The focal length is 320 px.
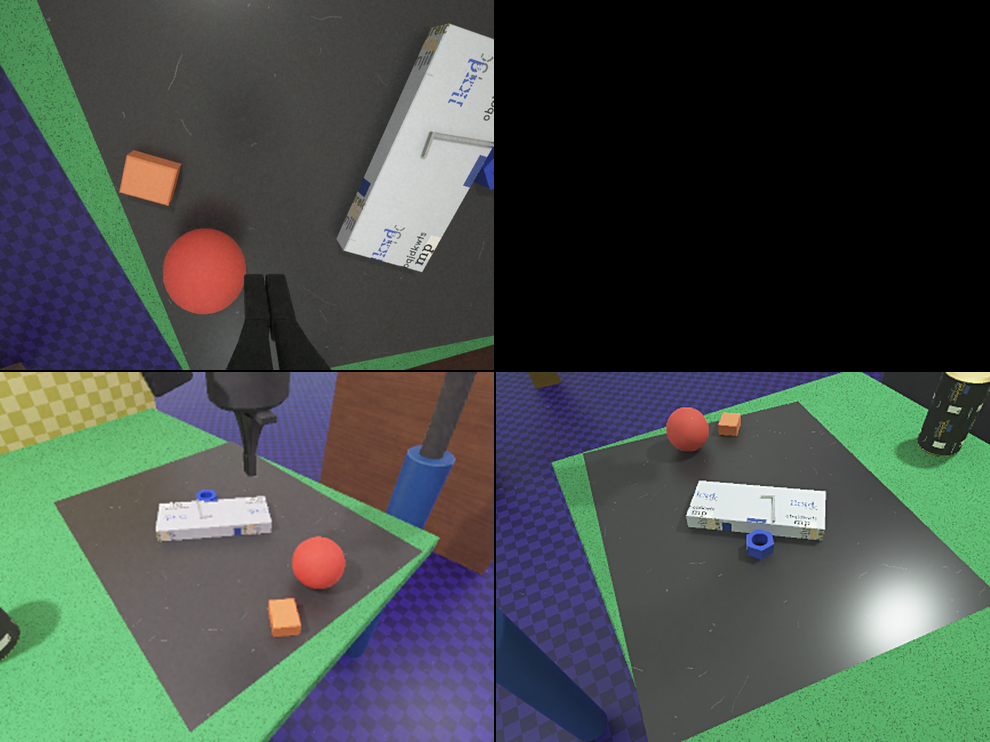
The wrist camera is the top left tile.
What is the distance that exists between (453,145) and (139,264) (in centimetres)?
27.7

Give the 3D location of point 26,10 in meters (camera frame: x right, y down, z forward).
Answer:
(-0.159, -0.125, 0.221)

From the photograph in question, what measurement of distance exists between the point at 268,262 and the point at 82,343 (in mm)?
1278

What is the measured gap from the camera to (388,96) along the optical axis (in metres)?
0.249

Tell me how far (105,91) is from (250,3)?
126 millimetres

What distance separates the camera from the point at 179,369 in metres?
1.278

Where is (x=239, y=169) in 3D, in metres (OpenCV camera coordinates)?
(-0.007, -0.012, 0.263)

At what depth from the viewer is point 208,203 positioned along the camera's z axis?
27.2 centimetres

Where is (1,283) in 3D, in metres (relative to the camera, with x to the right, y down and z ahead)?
(-0.905, 0.362, 1.127)

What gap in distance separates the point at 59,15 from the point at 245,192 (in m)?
0.191

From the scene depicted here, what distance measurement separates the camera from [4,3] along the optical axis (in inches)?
8.63

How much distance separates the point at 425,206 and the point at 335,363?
0.192 meters

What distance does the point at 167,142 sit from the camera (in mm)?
254

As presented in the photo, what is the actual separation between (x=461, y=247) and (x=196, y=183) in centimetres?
24.5

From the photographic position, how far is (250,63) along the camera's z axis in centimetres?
23.7

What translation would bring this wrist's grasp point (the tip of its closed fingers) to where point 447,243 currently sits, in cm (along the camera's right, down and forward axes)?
(17.4, 1.8, 18.3)

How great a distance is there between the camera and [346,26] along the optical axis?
23.2 cm

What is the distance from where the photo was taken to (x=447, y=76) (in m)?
0.224

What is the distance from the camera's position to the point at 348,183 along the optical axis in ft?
0.886
